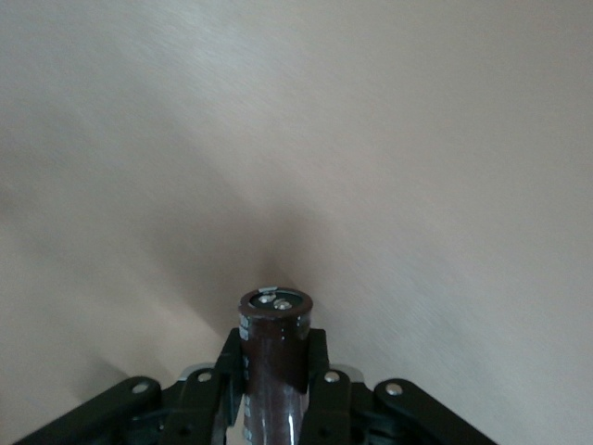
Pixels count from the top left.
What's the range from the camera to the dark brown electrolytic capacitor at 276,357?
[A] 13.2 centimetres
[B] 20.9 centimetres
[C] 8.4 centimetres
A
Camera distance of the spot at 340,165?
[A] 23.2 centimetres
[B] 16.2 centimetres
B
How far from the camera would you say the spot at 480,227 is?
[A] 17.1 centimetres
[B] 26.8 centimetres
A
